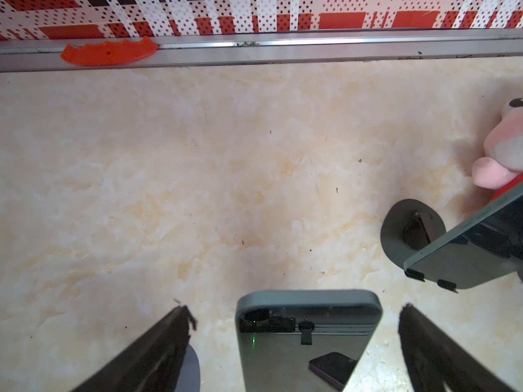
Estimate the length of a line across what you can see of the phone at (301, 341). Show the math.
Physical span ≈ 6.8 cm
Opposite edges: (238, 342), (368, 341)
Span in pixels = √((368 - 238)² + (342 - 341)²) = 130 px
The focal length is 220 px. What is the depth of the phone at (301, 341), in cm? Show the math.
Distance = focal length × physical span / span in pixels = 220 × 6.8 / 130 = 11.5 cm
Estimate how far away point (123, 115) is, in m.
0.268
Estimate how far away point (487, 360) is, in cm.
26.8
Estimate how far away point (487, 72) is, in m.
0.321
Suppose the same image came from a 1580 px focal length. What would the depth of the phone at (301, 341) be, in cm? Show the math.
Distance = focal length × physical span / span in pixels = 1580 × 6.8 / 130 = 82.6 cm
